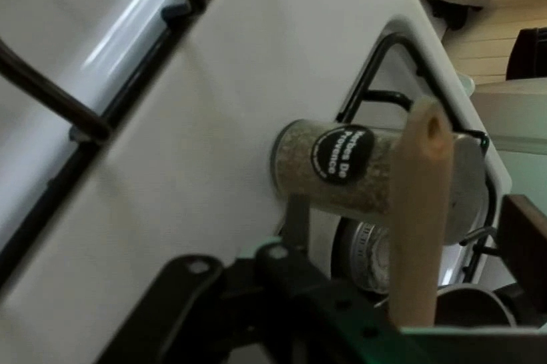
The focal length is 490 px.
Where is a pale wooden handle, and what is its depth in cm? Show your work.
Position in the image: (421, 212)
Endpoints: (389, 210), (448, 214)
Size in the image = sqrt((448 - 389)^2 + (214 - 210)^2) = 59 px
Actual size: about 1.9 cm
Distance = focal length * actual size / size in the image = 490 * 1.9 / 59 = 15.8 cm
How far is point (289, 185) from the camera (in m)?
0.230
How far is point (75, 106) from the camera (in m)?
0.142
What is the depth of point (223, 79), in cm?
21.2
